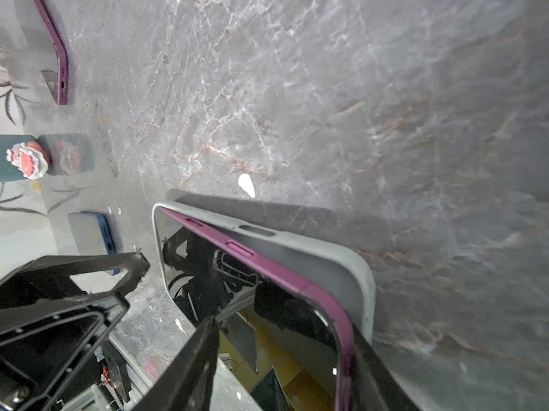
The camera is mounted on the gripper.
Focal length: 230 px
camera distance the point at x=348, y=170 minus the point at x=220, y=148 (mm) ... -39
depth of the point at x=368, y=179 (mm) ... 80
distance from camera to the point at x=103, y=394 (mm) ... 410
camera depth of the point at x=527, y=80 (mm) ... 53
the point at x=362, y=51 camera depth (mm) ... 72
